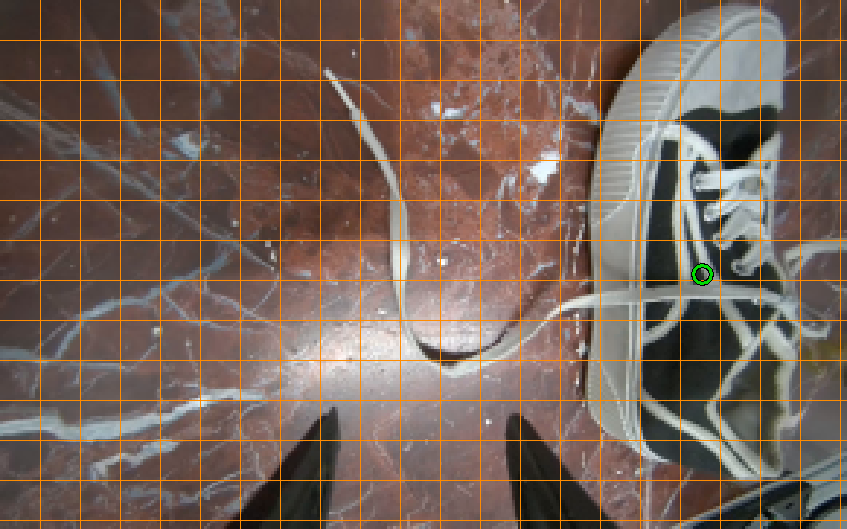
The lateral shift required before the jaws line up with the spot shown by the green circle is 143 mm right.
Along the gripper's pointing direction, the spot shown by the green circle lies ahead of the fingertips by 68 mm.
